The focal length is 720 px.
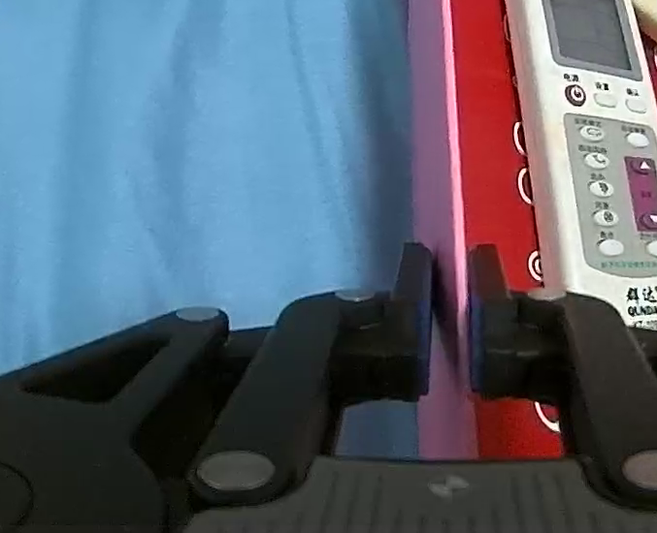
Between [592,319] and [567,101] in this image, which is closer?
[592,319]

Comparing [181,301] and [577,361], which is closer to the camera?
[577,361]

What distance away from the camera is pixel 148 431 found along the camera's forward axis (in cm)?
7.4

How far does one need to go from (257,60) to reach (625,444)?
24.5 cm

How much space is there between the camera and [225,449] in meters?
0.070

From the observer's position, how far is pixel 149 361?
3.50 inches

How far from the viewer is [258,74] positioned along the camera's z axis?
27.9 cm

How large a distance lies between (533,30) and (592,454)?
19.5cm

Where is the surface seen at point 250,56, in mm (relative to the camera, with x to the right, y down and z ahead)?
(-32, -83, 282)

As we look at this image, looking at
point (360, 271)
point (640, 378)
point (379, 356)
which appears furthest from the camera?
point (360, 271)

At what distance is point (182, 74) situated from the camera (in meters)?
0.279

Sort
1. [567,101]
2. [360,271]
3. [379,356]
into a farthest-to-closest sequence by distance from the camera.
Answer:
[360,271]
[567,101]
[379,356]

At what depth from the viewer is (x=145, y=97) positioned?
276 millimetres

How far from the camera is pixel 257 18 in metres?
0.288

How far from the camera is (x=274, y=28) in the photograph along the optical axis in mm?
286

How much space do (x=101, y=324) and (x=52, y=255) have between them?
3.2 centimetres

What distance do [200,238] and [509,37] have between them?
0.133m

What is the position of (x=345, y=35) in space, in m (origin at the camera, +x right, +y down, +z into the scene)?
(0.006, -0.094, 0.286)

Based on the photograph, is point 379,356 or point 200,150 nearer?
point 379,356

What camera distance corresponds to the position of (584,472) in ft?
0.210

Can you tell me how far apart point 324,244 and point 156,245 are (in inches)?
2.39

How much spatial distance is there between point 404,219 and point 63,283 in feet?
0.418

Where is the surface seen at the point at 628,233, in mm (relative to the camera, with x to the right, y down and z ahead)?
(94, -8, 216)
